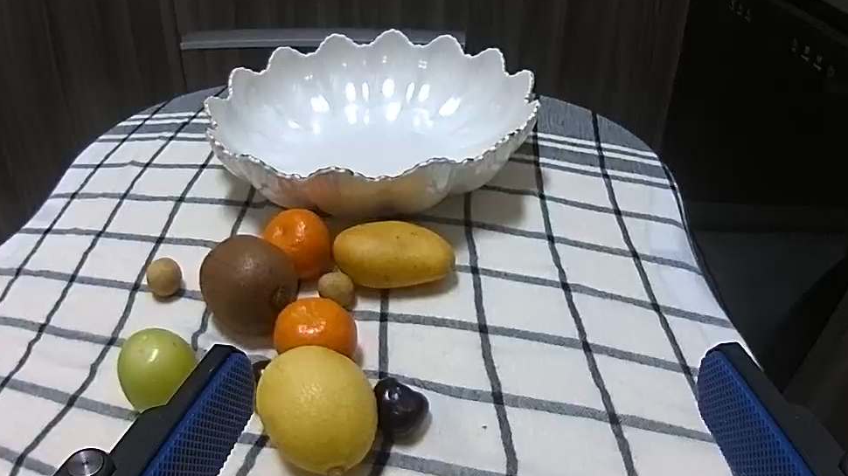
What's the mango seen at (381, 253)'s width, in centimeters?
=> approximately 4.3 cm
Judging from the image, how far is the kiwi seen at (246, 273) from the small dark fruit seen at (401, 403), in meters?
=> approximately 0.114 m
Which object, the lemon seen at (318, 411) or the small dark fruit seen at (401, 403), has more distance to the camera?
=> the small dark fruit
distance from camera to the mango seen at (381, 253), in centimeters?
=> approximately 32.7 cm
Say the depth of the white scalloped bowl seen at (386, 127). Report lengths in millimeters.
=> approximately 520 mm
